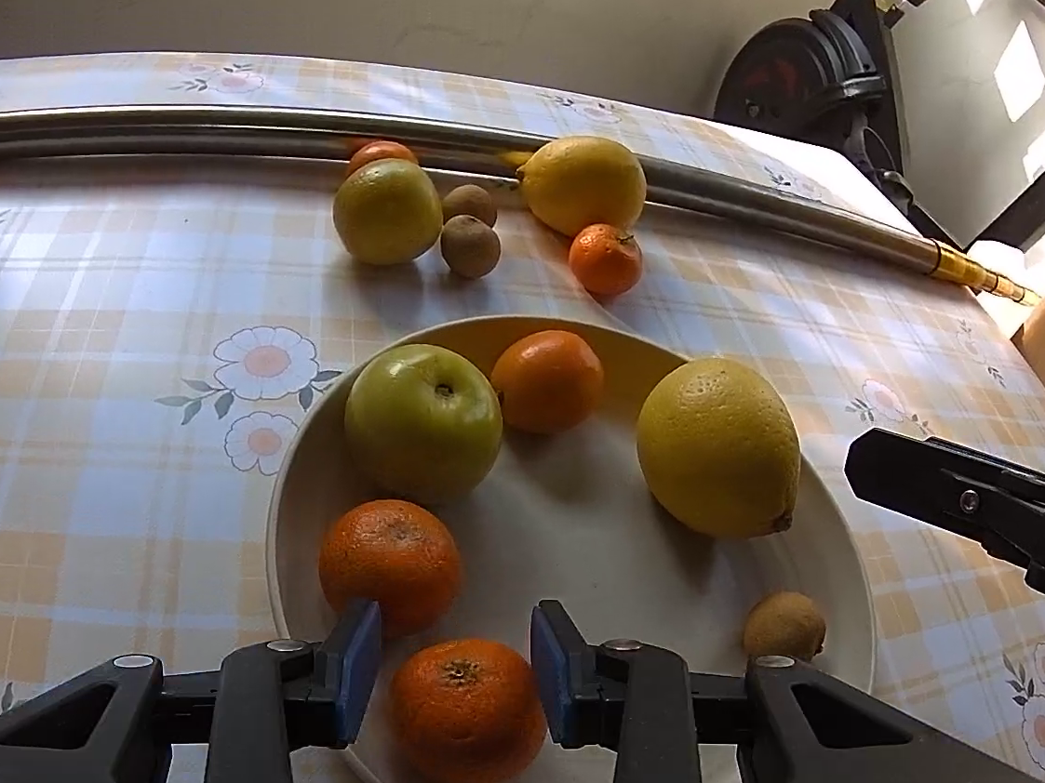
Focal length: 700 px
Q: Name the side of the held mandarin at [465, 710] where the small brown fruit at [786, 627] is, left or right.
A: Right
Q: If you number the objects in this photo along a horizontal line so that the little mandarin at [607, 257] gets a smaller number than the green apple at [423, 422], do you start counting from the left or right?
A: Right
Q: Suppose someone pokes the small brown fruit at [786, 627] so it slides left in the picture; does it go away from the centre or toward the centre of the frame?
A: Toward the centre
